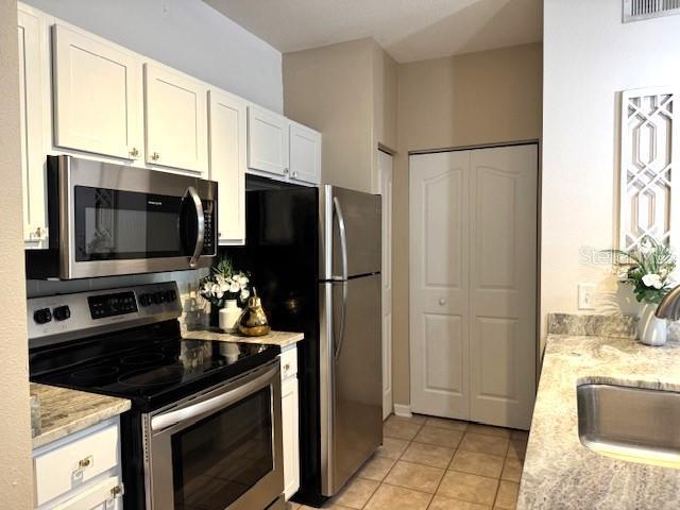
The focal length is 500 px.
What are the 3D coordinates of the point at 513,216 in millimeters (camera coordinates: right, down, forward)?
(1199, -268, 3475)

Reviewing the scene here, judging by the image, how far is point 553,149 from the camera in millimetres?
2529

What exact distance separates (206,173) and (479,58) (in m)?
2.23

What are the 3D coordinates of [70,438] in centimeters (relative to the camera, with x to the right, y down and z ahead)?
(-73, 50, 137)

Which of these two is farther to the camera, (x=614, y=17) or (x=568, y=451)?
(x=614, y=17)

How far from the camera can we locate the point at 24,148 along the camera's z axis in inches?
58.4

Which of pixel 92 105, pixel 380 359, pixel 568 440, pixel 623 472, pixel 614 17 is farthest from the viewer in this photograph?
pixel 380 359

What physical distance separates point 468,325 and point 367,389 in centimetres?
111

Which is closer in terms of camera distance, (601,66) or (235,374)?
(235,374)

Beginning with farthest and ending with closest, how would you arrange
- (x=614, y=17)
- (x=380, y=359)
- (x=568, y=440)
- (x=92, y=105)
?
(x=380, y=359) → (x=614, y=17) → (x=92, y=105) → (x=568, y=440)

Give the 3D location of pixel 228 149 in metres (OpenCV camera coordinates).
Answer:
(-0.53, -0.50, 2.39)

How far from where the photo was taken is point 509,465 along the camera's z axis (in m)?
3.00

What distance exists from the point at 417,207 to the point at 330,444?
189 centimetres

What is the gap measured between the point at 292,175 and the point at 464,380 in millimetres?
1964

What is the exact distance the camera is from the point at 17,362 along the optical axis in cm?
93

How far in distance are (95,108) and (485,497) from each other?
2.56 meters

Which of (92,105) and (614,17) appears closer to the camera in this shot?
(92,105)

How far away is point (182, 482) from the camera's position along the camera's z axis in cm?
169

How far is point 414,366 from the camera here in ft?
12.5

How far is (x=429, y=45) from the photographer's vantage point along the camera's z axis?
3.36 metres

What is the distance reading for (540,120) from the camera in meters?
3.32

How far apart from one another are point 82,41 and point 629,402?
2266 millimetres

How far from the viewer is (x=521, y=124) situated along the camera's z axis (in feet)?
11.1
